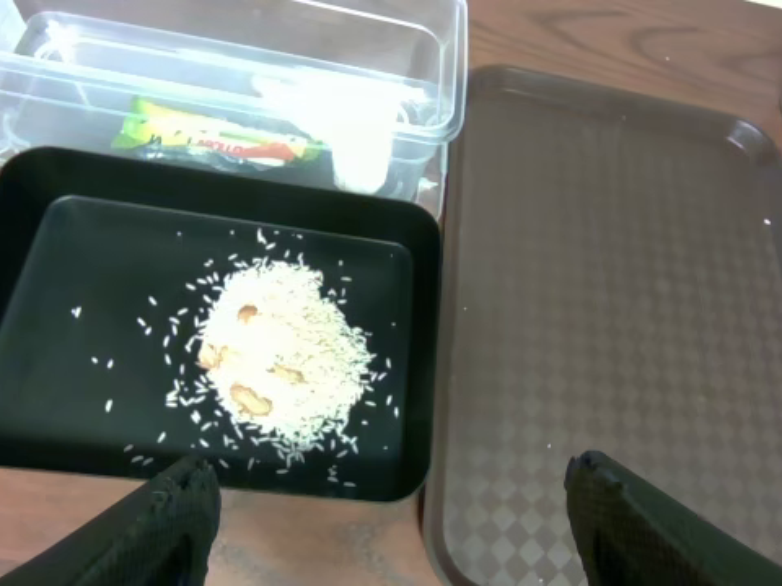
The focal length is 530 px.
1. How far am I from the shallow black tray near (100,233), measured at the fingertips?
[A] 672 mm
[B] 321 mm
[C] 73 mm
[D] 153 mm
B
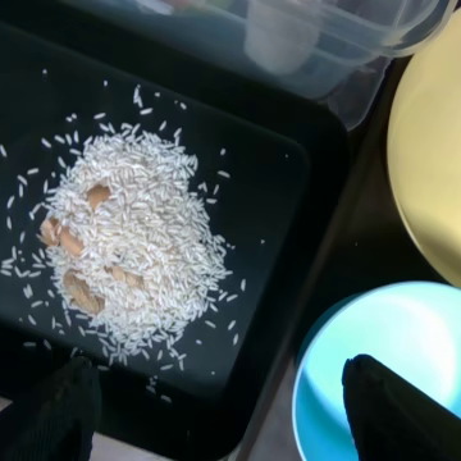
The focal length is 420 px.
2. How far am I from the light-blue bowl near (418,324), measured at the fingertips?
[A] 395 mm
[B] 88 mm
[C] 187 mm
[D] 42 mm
C
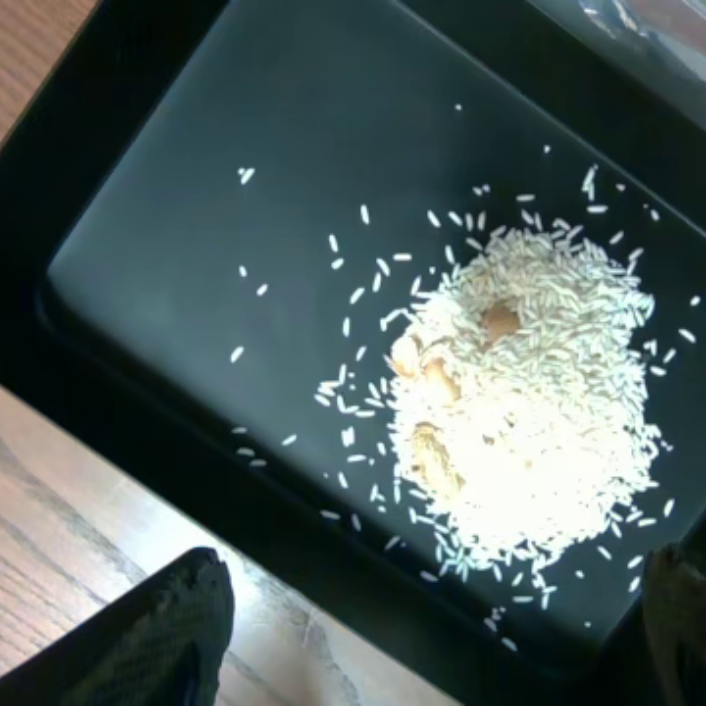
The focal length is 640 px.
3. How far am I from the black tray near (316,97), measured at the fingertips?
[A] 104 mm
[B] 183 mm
B
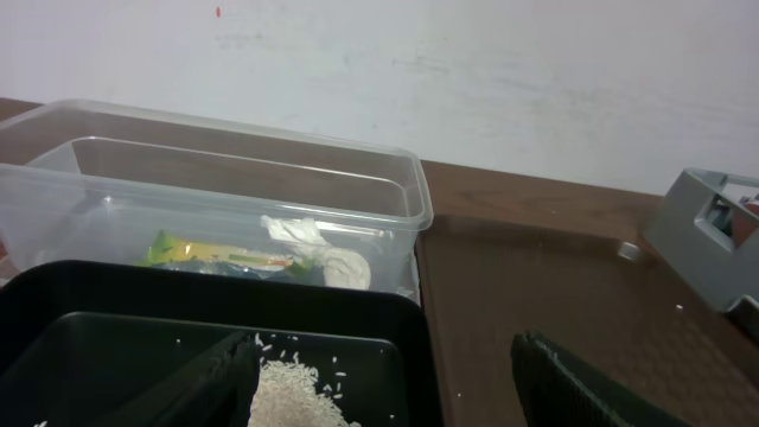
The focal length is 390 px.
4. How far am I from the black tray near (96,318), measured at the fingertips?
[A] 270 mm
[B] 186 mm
A
